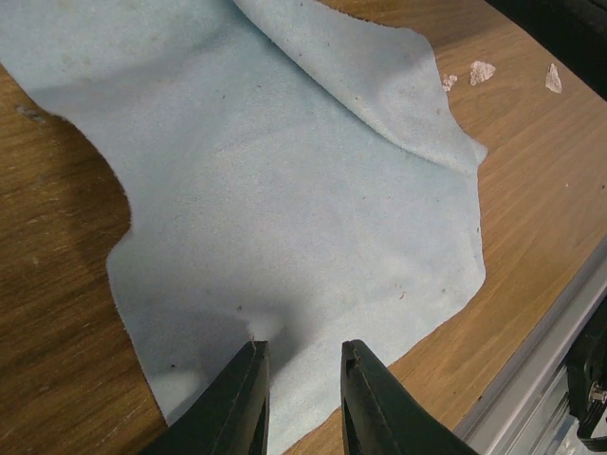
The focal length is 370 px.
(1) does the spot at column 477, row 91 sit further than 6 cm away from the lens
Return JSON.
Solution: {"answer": true}
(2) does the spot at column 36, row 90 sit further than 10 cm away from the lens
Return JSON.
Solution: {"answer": false}
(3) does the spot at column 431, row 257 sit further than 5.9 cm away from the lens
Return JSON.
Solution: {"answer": true}
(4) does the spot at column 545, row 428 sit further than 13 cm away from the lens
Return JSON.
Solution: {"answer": true}
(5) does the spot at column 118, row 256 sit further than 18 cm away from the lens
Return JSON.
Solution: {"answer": false}
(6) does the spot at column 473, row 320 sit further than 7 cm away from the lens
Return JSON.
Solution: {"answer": true}
